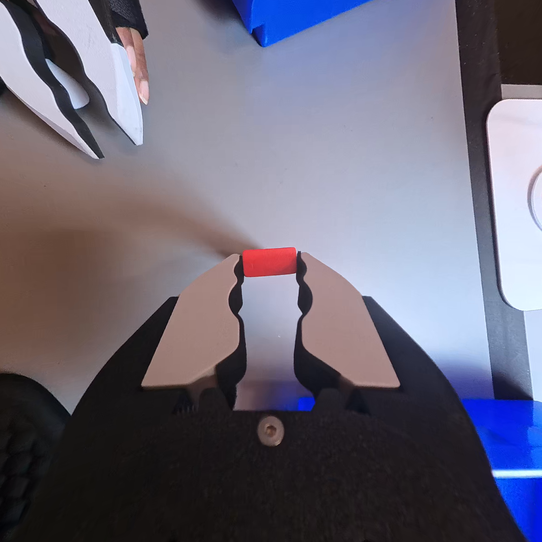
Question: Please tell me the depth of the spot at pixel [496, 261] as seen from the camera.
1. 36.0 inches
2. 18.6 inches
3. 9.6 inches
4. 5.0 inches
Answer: 3

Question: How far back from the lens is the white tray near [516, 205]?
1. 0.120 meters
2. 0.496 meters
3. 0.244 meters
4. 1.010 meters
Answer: 3

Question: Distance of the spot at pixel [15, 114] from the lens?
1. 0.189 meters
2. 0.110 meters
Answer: 1

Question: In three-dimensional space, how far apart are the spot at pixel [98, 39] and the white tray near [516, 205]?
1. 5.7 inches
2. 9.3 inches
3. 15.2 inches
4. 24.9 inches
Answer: 3

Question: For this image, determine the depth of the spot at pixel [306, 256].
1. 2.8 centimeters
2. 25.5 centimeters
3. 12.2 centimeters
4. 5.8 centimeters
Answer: 3

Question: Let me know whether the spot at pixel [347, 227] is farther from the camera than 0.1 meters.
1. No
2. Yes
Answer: 2

